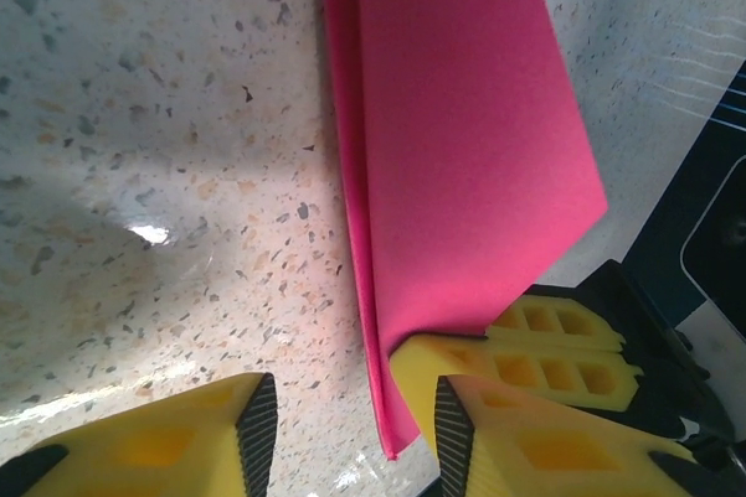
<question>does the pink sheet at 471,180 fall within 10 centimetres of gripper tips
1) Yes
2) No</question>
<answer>1) Yes</answer>
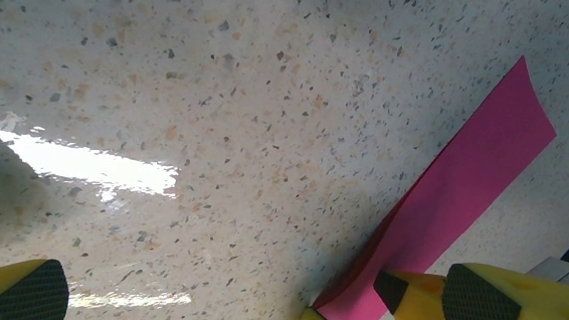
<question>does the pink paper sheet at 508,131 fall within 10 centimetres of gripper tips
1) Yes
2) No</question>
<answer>2) No</answer>
